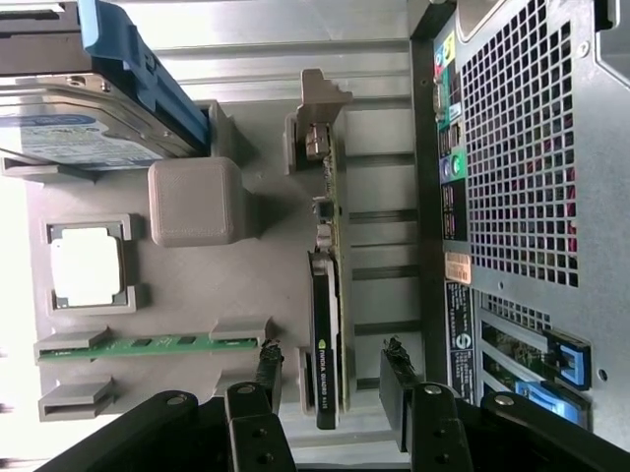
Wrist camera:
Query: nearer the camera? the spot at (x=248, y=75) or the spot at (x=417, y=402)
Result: the spot at (x=417, y=402)
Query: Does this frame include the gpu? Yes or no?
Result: yes
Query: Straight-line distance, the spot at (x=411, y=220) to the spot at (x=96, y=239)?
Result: 211mm
